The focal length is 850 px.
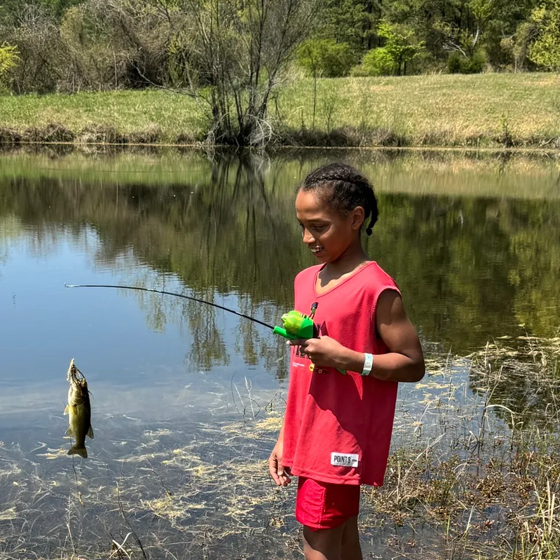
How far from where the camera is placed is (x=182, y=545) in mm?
4423

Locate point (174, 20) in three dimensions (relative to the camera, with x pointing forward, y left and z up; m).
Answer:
(33.47, 4.16, 10.19)

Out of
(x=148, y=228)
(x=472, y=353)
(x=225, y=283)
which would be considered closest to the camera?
(x=472, y=353)

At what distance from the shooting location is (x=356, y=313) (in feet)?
9.78

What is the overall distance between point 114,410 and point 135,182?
1772 cm

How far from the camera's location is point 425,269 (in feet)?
42.5

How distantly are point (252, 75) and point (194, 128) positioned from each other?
15.2 ft

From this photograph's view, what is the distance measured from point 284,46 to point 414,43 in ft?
114

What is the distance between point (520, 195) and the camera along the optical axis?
22.5 metres

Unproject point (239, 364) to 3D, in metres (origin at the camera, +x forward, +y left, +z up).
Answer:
(7.97, 0.38, -0.79)

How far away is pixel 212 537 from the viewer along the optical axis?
452 cm

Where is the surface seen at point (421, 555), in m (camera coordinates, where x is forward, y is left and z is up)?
(4.36, -0.71, -1.40)

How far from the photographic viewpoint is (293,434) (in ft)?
10.3

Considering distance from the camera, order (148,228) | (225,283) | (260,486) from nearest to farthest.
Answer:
(260,486), (225,283), (148,228)

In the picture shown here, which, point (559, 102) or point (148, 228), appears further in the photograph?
point (559, 102)

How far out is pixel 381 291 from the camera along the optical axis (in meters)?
2.96

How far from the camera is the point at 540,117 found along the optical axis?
39.5 m

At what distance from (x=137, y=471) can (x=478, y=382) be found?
3.31m

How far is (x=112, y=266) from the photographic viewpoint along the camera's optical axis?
12852 mm

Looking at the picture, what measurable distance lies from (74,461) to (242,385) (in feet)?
6.81

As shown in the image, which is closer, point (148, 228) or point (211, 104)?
point (148, 228)

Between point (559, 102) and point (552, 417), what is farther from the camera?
point (559, 102)

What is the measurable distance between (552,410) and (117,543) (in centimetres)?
371
